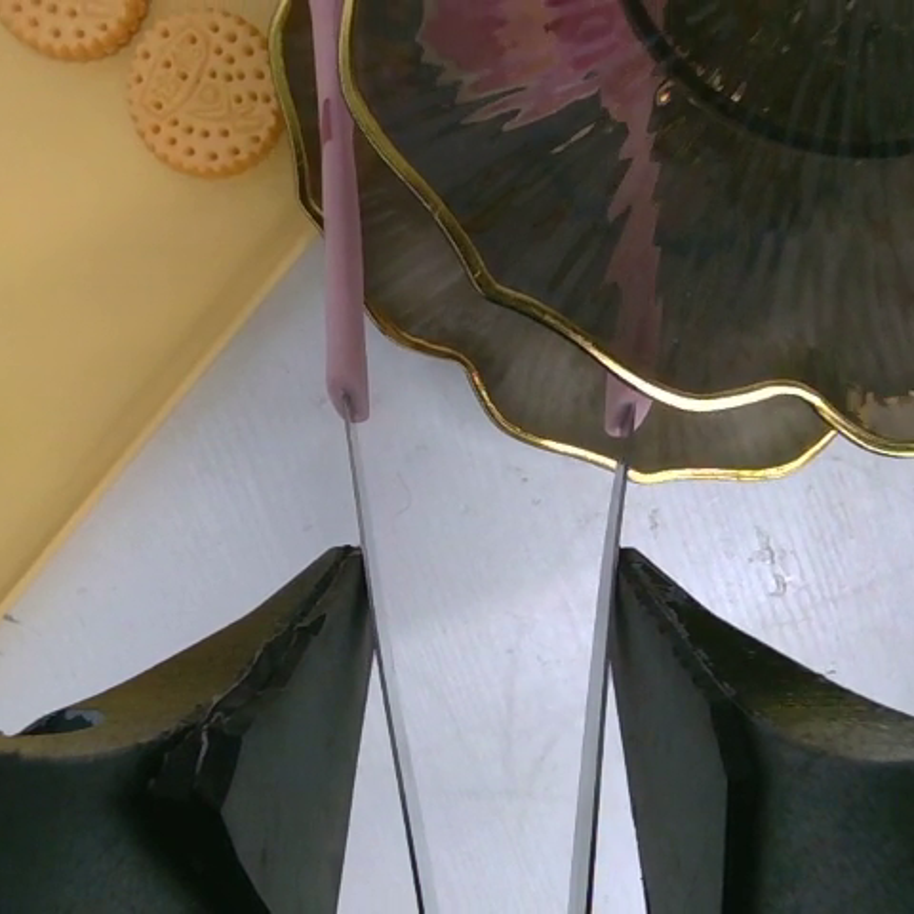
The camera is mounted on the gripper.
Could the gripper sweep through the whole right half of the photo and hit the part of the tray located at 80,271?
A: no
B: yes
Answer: A
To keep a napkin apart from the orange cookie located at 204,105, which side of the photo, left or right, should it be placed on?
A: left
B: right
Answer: B
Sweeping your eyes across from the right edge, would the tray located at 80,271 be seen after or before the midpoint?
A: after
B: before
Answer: A
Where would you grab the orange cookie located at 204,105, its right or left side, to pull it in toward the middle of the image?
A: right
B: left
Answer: A
